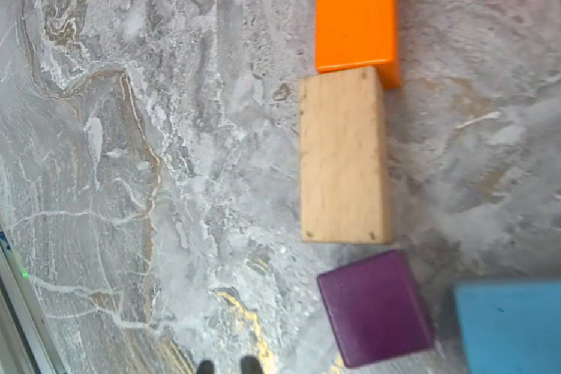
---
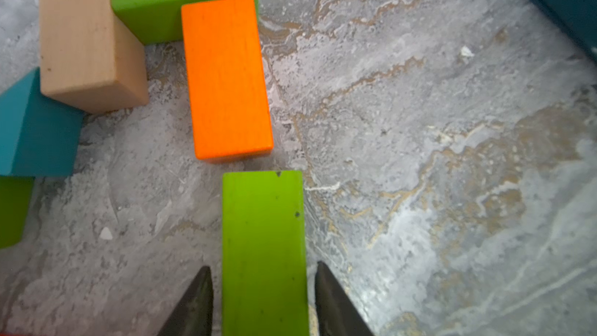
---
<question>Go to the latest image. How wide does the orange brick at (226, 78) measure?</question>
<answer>About 2.9 cm.</answer>
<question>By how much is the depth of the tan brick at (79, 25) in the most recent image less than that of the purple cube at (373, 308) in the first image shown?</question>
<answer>3.3 cm.</answer>
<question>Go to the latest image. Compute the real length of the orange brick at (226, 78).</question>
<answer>About 6.0 cm.</answer>
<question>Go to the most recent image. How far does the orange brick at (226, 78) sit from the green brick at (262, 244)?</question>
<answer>About 5.9 cm.</answer>
